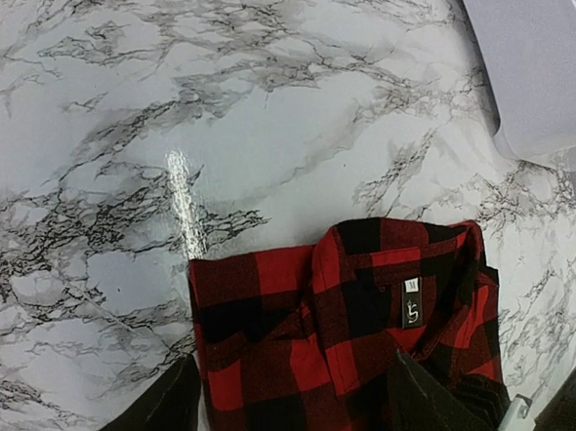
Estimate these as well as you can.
Prompt: How deep is the shirt located at <344, 333> relative to the fingertips, in the gripper's pointing direction? A rough figure will do.
Response: roughly 0.08 meters

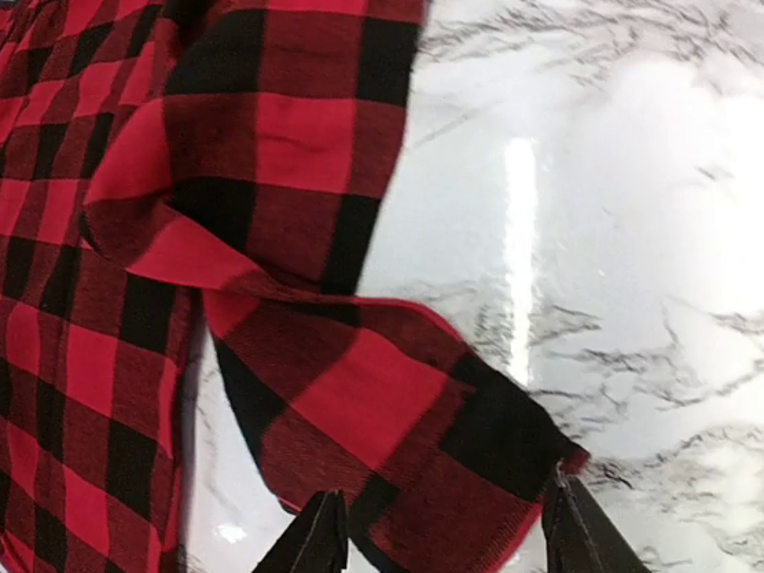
Prompt: How deep is the cuff located at <412, 426> relative to the fingertips, in the gripper's pointing direction? A rough figure will do.
Response: roughly 0.04 meters

